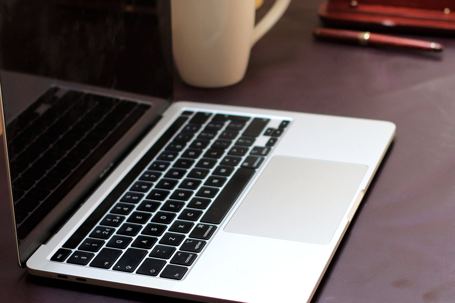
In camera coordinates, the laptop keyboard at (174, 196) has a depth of 82.6 centimetres.
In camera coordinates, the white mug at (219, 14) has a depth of 97.8 centimetres.
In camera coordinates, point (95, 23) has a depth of 83.7 centimetres.
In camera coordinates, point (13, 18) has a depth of 73.0 centimetres.
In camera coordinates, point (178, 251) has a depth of 76.5 centimetres.
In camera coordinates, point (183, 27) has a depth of 98.6 centimetres.
